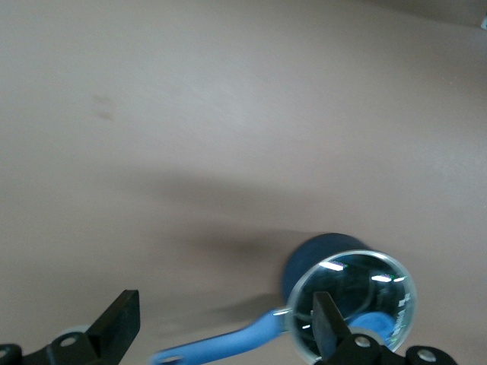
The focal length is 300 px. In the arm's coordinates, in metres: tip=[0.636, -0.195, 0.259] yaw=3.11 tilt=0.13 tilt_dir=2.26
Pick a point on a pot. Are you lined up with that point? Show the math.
Pot: pixel (323, 255)
Spot straight below the gripper: (222, 194)
Error right in the picture ≈ 0.127 m
Error up in the picture ≈ -0.071 m
Picture right, in the arm's axes = (cos(yaw), sin(yaw)) = (cos(3.11), sin(3.11)) = (-1.000, 0.032)
Picture up, in the arm's axes = (-sin(yaw), cos(yaw)) = (-0.032, -1.000)
Move = error right × picture right + error up × picture up = 0.127 × (-1.000, 0.032) + (-0.071) × (-0.032, -1.000) = (-0.125, 0.075) m
New position = tip + move = (0.636, -0.195) + (-0.125, 0.075) = (0.511, -0.120) m
Distance to move = √((-0.125)² + 0.075²) = 0.146 m
Lined up (within 0.02 m)? 0.146 ≥ 0.02, so no
